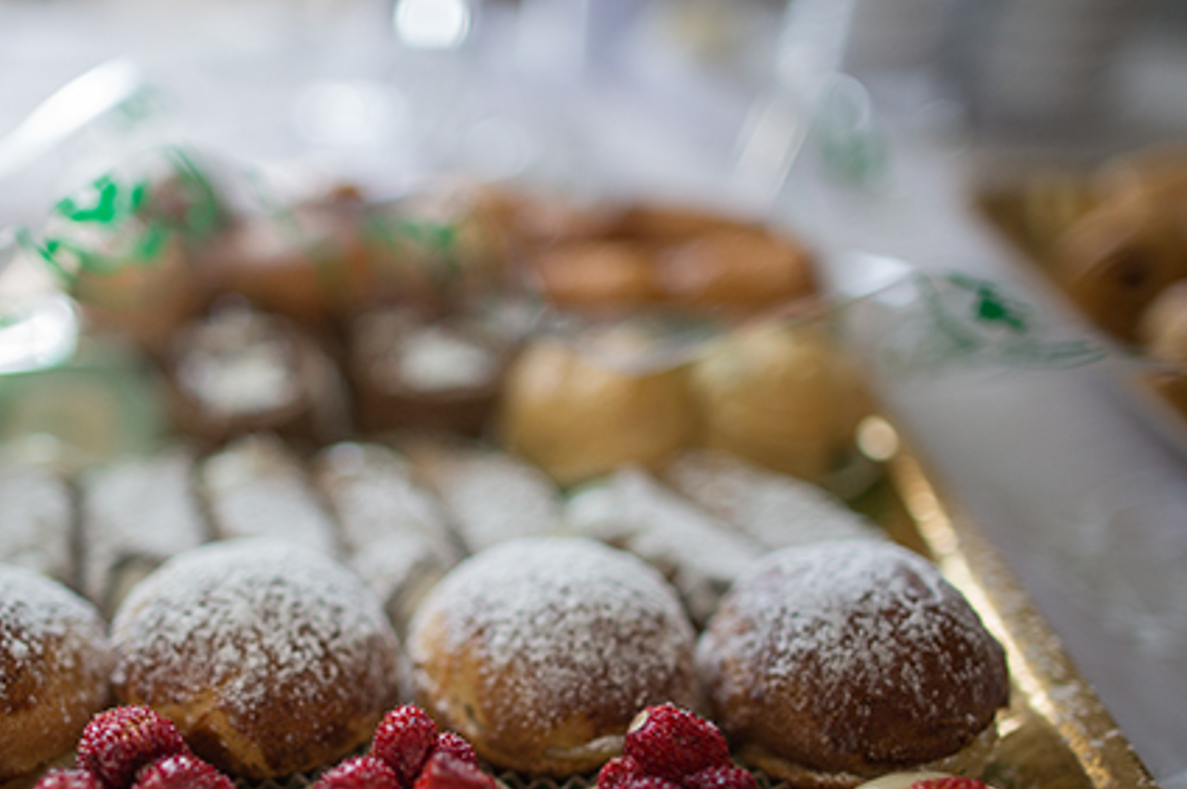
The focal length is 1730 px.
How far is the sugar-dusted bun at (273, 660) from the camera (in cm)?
28.3
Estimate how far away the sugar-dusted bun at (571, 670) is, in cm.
28.5
